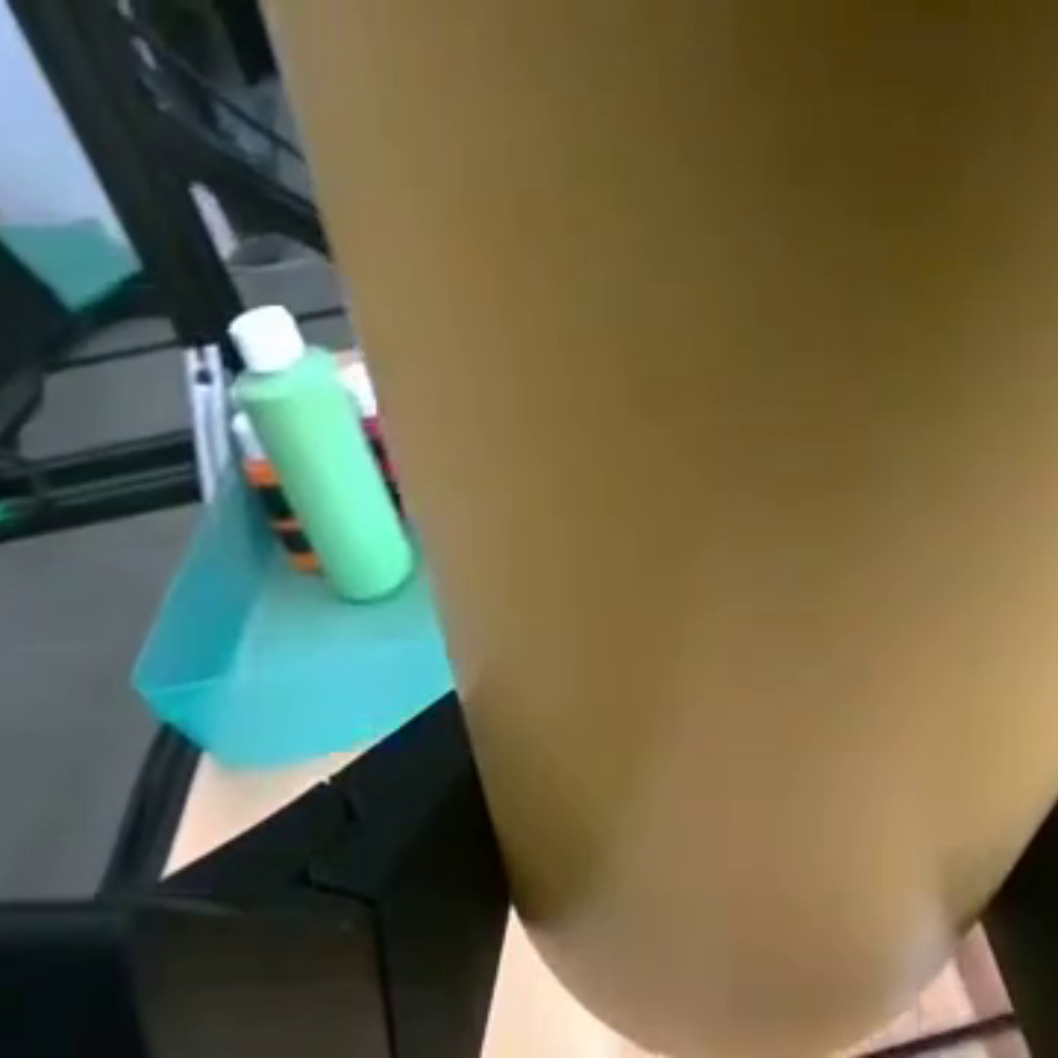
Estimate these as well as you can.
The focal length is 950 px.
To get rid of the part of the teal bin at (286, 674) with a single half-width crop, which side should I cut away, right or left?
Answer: left
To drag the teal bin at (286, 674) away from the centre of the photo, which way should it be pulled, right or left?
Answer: left
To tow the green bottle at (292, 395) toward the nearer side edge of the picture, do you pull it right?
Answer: no
